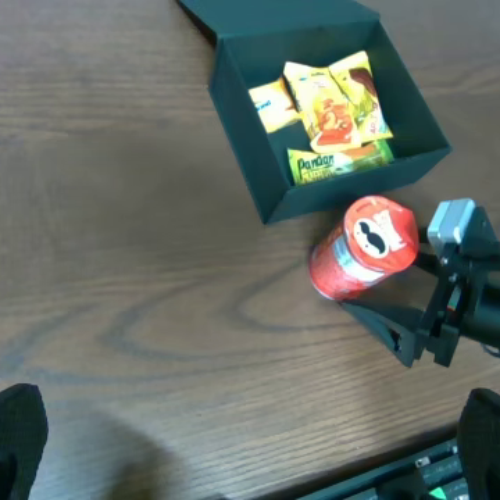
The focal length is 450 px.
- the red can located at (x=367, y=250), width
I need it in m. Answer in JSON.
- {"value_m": 0.063}
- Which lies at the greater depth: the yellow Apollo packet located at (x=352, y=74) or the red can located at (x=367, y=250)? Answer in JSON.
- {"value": "yellow Apollo packet"}
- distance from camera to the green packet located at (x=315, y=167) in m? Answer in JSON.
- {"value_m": 0.487}
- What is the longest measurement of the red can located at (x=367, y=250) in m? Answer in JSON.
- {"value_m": 0.113}
